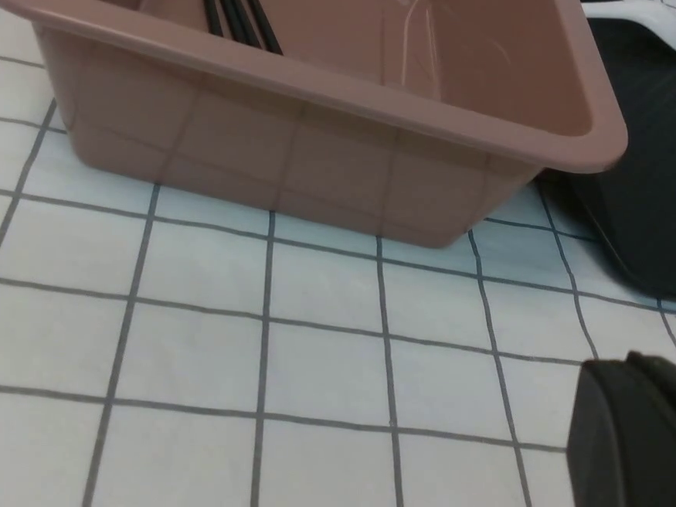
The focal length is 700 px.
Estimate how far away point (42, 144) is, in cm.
27.8
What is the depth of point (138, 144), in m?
0.258
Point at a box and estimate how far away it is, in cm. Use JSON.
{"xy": [319, 159], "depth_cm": 25.5}
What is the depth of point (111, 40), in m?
0.201
